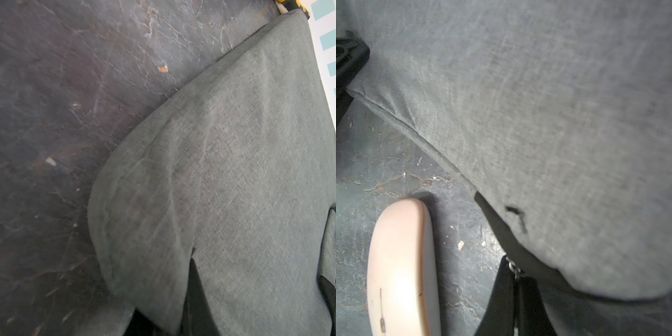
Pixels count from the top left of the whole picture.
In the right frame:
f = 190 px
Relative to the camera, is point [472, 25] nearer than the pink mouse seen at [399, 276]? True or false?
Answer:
true
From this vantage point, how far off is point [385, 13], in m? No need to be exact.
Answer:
About 0.14 m from the camera.
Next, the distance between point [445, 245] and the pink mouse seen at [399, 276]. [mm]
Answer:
~31 mm
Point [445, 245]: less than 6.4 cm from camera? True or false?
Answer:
false
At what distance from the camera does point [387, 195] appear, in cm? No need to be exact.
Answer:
The depth is 18 cm.
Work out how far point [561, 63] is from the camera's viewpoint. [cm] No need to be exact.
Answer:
About 7 cm from the camera.
